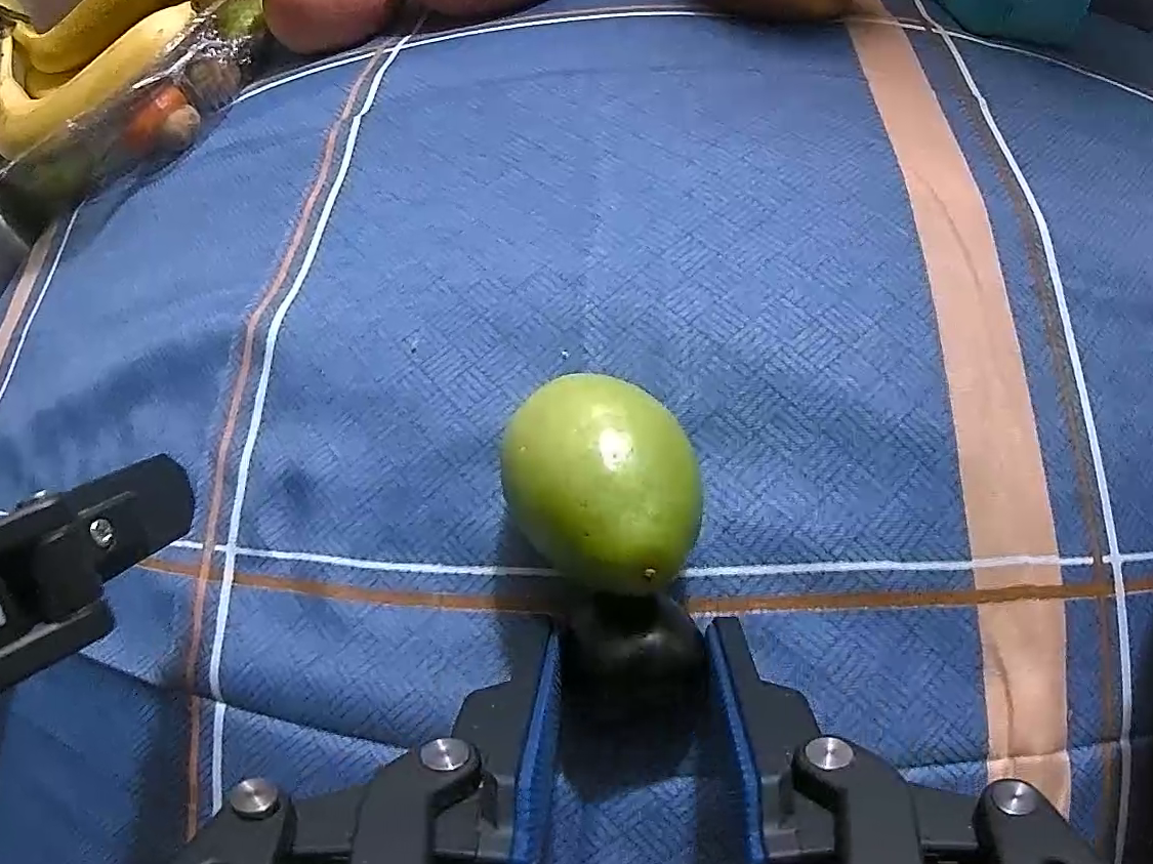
A gripper closing on the green fruit at (x=598, y=466) needs an opening of about 4.1 centimeters.
